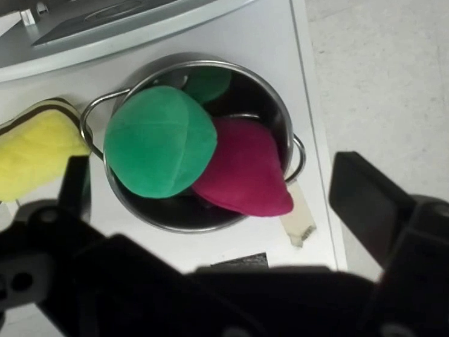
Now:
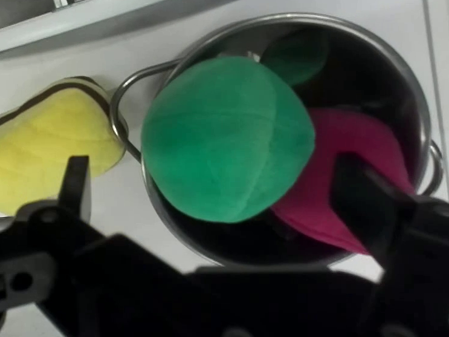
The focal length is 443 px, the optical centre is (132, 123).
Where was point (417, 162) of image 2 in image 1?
[285, 154]
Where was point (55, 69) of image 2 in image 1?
[34, 89]
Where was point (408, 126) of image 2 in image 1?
[280, 130]
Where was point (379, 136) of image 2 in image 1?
[261, 137]
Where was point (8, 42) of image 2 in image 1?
[3, 77]
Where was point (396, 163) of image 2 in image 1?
[272, 154]
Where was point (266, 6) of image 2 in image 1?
[189, 43]
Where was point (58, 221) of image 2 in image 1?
on the gripper
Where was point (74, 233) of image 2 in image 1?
on the gripper
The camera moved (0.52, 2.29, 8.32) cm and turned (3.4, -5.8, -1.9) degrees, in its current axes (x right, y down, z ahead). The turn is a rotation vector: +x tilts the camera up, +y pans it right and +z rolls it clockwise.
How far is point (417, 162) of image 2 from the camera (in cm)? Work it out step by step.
In image 1: (285, 154)
Lens distortion: small
With the camera's turn undone = (285, 154) rotated by (-3.4, 5.8, 1.9) degrees = (337, 189)
Shift in x = 337 - 417 = -80 px
Pixels from centre = 337 - 132 = 205 px
Depth = (focal length * move right - pixels from centre * move ahead) / shift = (443 * 0.52 - 205 * 8.32) / (-80) = (230.36 - 1705.6) / (-80) = -1475.24 / (-80) = 18.4 cm
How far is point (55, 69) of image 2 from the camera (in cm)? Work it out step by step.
In image 1: (34, 89)
Lens distortion: small
With the camera's turn undone = (34, 89) rotated by (-3.4, 5.8, 1.9) degrees = (81, 113)
Shift in y = 113 - 69 = 44 px
Pixels from centre = 113 - 123 = -10 px
Depth = (focal length * move down - pixels from centre * move ahead) / shift = (443 * 2.29 - (-10) * 8.32) / 44 = (1014.47 - (-83.2)) / 44 = 1097.67 / 44 = 24.9 cm
